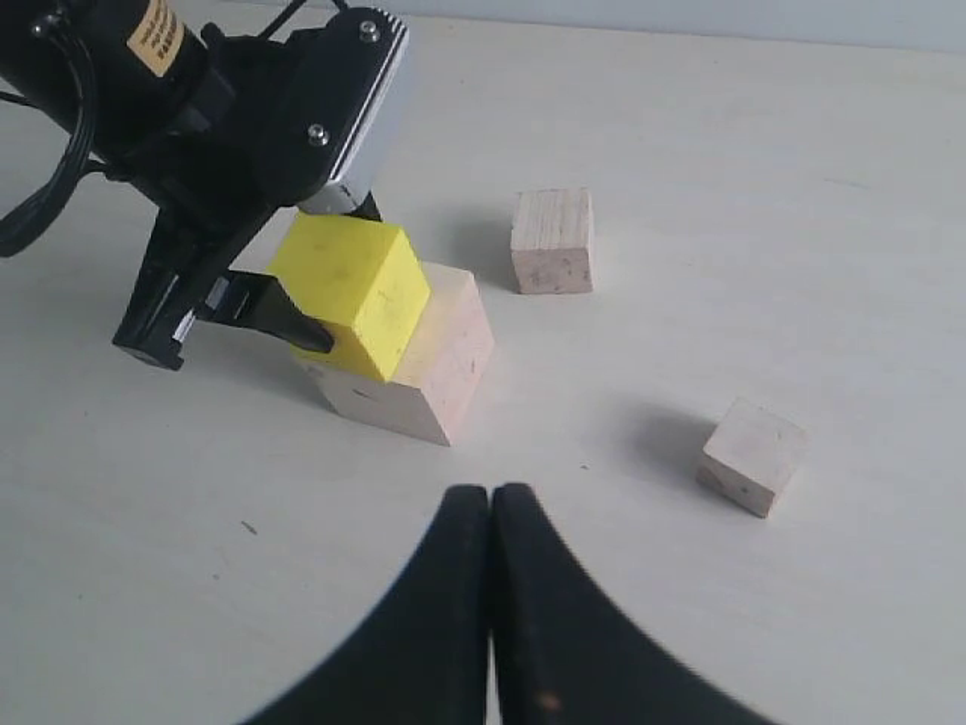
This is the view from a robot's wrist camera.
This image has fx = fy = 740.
Q: Going sideways from the left border of the picture to the yellow cube located at (350,272), would the path cross the smallest cube located at (551,240)'s horizontal position?
A: no
Q: To have a horizontal scan of the image reach the yellow cube located at (350,272) only after the smallest cube located at (551,240), should it begin at the left or right edge?
A: right
